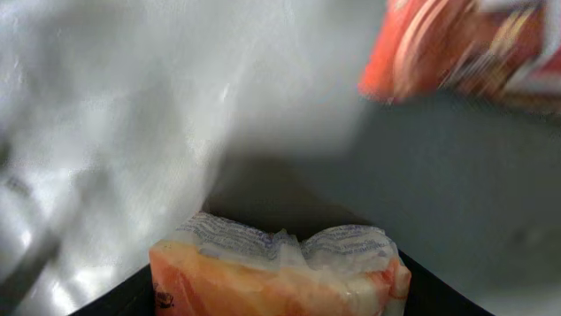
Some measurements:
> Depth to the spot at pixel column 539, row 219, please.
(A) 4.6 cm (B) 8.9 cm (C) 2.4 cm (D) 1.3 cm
B
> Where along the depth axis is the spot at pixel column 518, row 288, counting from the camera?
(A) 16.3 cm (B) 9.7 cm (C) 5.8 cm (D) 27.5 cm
B
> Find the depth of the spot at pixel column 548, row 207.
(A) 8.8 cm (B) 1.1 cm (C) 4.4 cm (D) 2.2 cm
A
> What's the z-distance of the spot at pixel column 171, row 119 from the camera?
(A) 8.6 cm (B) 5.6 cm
A
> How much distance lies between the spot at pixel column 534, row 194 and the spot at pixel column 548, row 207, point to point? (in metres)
0.007 m
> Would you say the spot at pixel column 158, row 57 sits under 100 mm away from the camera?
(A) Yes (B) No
A
